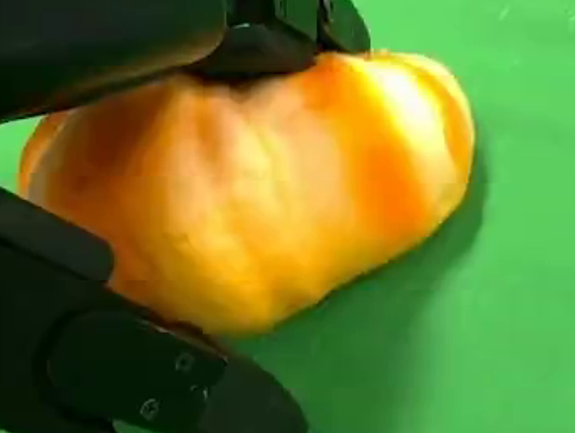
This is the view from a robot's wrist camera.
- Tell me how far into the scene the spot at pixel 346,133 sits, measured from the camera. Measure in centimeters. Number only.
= 13.1
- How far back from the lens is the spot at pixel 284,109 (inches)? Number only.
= 5.1
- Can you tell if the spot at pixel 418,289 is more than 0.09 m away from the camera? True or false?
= True.
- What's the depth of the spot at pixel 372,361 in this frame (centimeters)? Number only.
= 13.8
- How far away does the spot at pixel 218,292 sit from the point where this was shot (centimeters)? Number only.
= 12.6
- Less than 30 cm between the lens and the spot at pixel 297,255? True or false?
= True.
